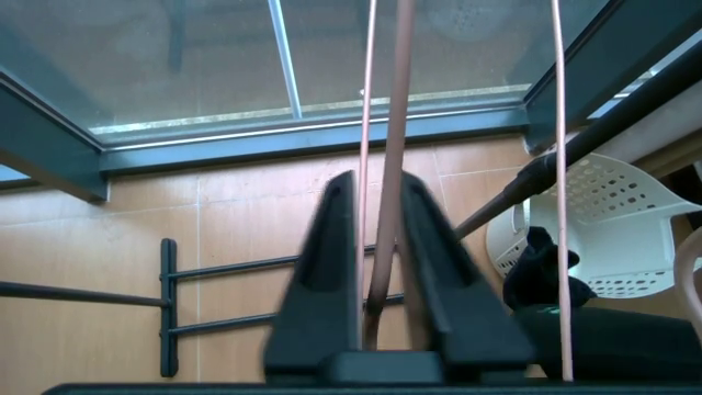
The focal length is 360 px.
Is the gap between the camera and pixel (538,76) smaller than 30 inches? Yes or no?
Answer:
no
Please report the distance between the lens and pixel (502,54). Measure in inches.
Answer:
about 38.7 inches
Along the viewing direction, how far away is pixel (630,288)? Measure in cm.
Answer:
about 86.7 centimeters
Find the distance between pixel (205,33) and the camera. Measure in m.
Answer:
about 0.767 meters
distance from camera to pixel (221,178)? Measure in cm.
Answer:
about 124.3 centimeters
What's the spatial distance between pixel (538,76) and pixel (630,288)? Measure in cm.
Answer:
about 67.2 centimeters
